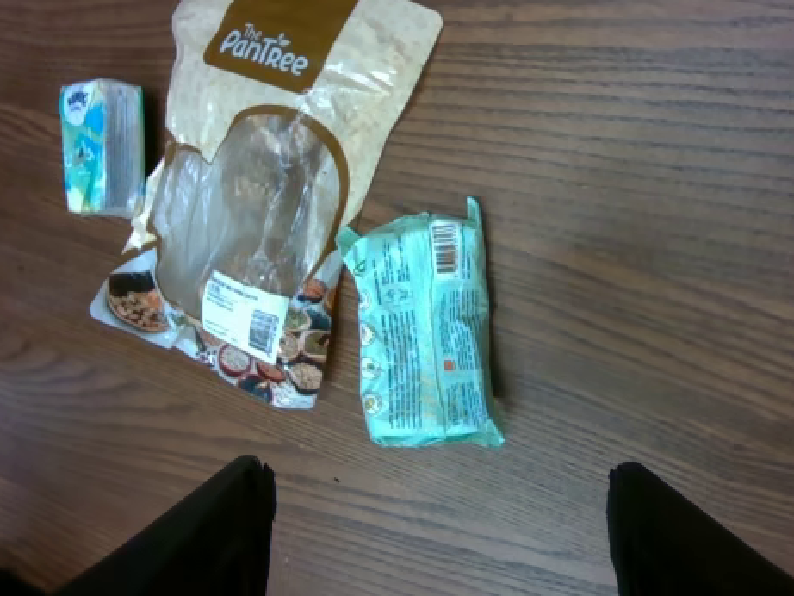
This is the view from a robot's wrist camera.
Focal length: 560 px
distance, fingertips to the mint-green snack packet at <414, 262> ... 19.4 cm
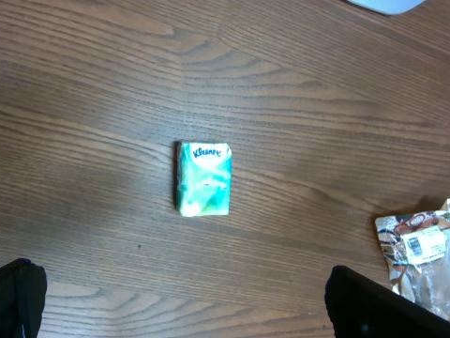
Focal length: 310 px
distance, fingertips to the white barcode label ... 41.9 cm
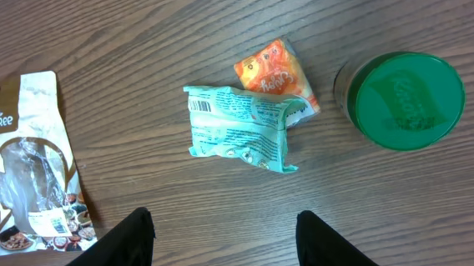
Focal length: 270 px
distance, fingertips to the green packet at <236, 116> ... 16.0 cm
